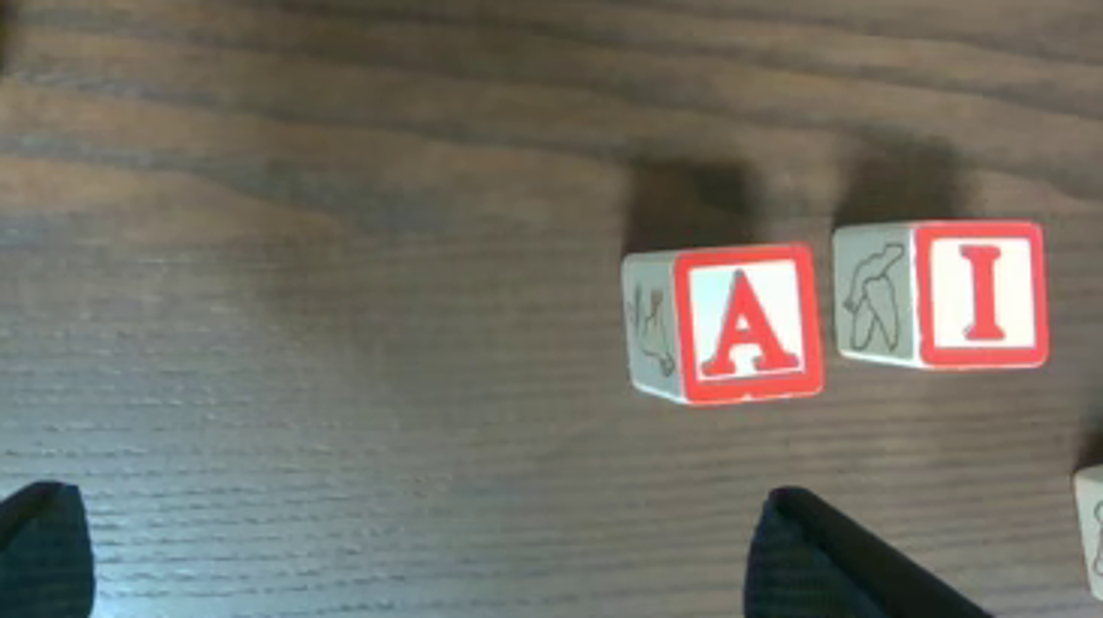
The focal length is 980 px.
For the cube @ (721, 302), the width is 3.8 cm.
